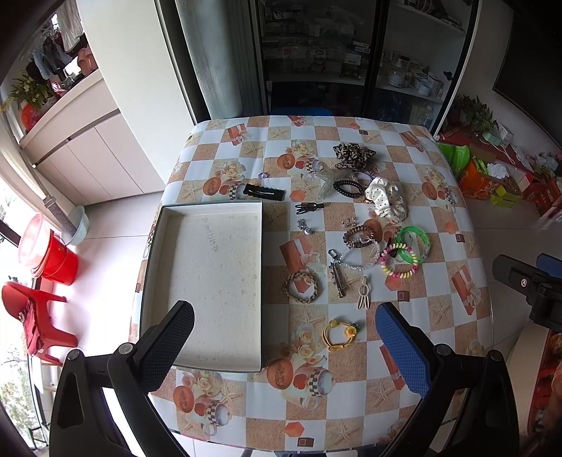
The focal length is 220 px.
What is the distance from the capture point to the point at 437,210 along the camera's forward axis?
0.398 metres

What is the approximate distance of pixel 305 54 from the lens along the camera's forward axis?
663 mm

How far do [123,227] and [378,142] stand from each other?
1.402m

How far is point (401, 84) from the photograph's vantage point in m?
0.704

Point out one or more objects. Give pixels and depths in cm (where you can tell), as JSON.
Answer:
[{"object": "shallow white tray", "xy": [218, 267], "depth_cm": 36.5}, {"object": "checkered tablecloth", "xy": [351, 387], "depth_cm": 27.3}, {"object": "black snap clip", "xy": [264, 192], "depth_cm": 43.5}, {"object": "yellow flower hair tie", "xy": [339, 332]}, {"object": "metal hair clip", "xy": [338, 280], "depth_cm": 34.7}, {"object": "beige clip", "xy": [364, 297], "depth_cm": 33.4}]

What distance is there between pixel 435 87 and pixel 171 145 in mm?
1230

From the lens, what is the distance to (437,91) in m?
0.682

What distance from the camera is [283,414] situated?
25.9 cm

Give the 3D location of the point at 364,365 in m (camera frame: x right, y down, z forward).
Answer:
(0.130, 0.199, 0.288)

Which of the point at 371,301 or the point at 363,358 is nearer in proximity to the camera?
the point at 363,358

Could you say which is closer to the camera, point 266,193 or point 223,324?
point 223,324

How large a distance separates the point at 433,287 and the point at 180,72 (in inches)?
31.80

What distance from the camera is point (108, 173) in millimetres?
884

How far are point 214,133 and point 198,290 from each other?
440mm

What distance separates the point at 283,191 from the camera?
0.436 metres

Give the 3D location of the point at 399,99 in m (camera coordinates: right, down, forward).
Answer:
(0.561, -0.682, 0.778)

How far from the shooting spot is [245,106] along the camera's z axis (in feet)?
1.972

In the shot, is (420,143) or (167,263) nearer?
(167,263)
